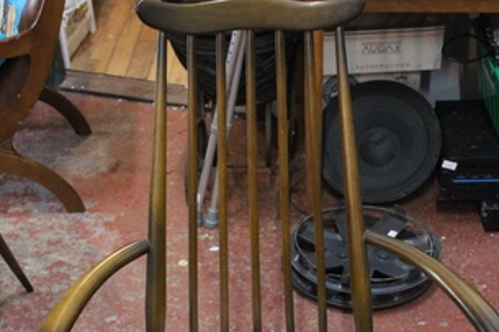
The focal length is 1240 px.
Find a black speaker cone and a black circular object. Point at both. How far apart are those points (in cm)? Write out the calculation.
Black speaker cone: pixel (383, 141), depth ≈ 353.3 cm
Black circular object: pixel (380, 262), depth ≈ 326.8 cm
Difference in the image plane ≈ 36.4 cm
Depth difference = 353.3 - 326.8 = 26.5 cm
Straight-line distance = sqrt(difference in the image plane^2 + depth difference^2) = sqrt(36.4^2 + 26.5^2) = 45.0 cm
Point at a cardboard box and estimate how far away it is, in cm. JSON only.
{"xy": [388, 51], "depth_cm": 352.7}
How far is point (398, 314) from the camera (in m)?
3.216
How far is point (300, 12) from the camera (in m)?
2.377
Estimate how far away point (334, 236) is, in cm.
332.9
